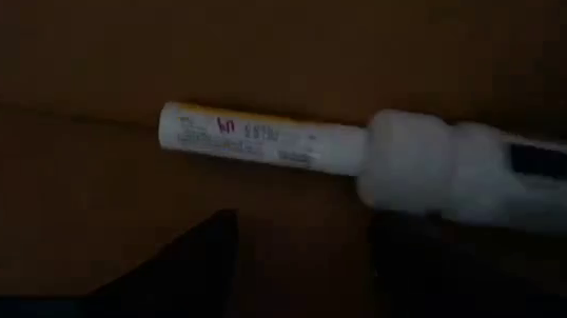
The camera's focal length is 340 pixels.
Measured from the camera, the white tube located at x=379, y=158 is 10.0 cm away.
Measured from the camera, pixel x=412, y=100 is 11.7 cm away.
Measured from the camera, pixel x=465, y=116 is 11.9 cm away.
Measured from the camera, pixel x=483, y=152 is 9.7 cm away.
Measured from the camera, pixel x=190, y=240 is 8.0 cm away.
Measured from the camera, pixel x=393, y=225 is 9.4 cm away.
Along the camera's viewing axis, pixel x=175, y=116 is 11.1 cm out.
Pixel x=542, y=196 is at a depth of 9.4 cm.
